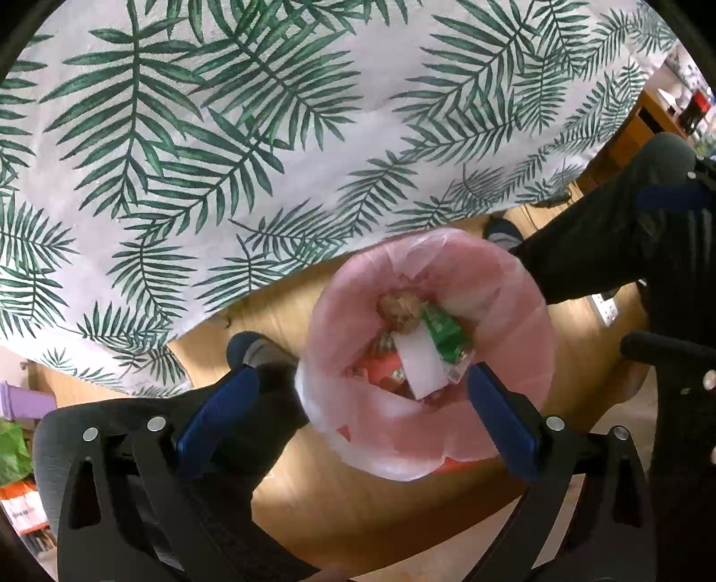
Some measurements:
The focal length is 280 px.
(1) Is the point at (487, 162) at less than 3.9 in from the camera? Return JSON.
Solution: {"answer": false}
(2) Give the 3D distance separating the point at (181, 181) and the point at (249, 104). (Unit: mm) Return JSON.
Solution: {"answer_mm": 63}
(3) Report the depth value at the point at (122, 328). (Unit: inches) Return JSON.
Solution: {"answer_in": 7.7}
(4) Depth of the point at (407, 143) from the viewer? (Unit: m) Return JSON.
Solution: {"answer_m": 0.186}
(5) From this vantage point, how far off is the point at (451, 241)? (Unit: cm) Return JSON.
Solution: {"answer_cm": 34.3}
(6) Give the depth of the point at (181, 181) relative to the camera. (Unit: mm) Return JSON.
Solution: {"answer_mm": 135}
